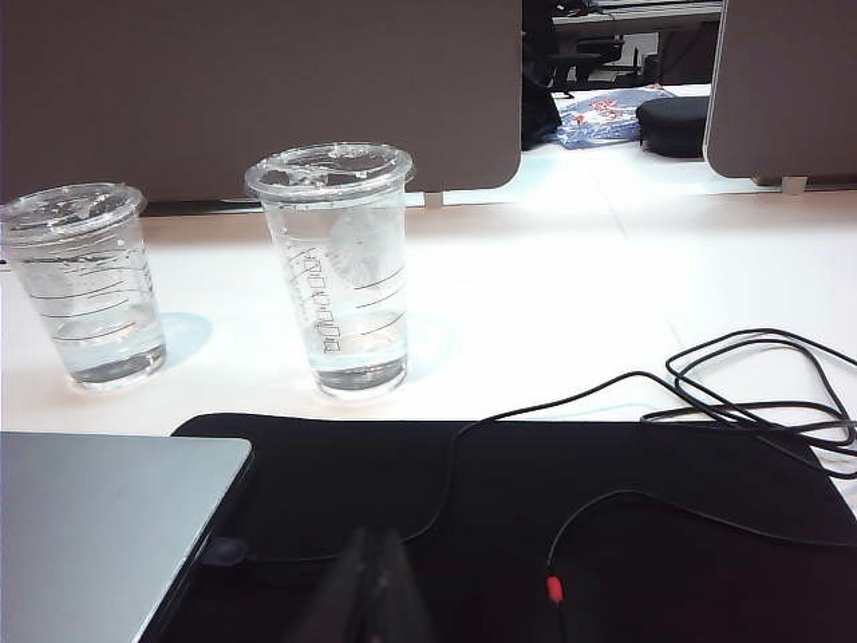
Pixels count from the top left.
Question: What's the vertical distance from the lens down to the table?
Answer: 9.1in

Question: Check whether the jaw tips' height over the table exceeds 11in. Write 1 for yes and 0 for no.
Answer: 0

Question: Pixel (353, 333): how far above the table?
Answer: 2.0in

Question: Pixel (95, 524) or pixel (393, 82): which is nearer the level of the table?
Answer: pixel (95, 524)

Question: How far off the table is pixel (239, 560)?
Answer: 0.6in

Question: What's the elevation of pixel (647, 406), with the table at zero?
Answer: 0.0in

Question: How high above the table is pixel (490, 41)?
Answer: 7.1in

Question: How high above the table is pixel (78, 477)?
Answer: 0.9in

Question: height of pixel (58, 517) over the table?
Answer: 0.9in

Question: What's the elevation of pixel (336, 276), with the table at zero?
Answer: 3.6in

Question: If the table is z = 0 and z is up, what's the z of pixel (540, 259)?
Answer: 0.0in

